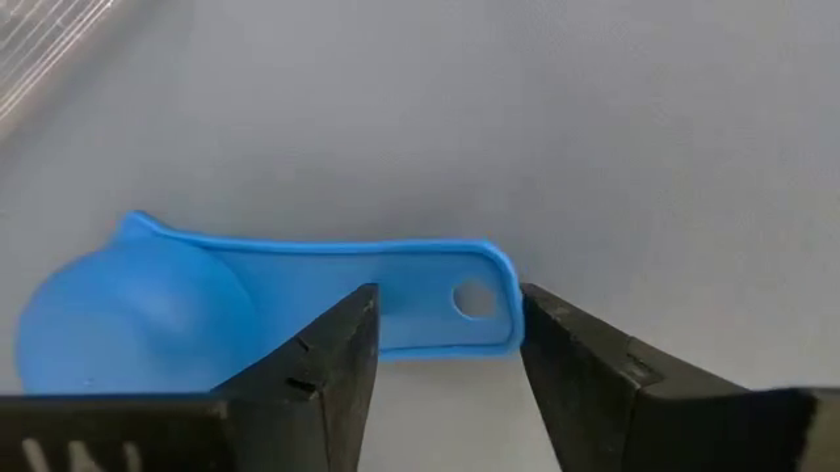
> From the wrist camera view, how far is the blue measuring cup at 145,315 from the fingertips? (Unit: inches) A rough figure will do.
3 in.
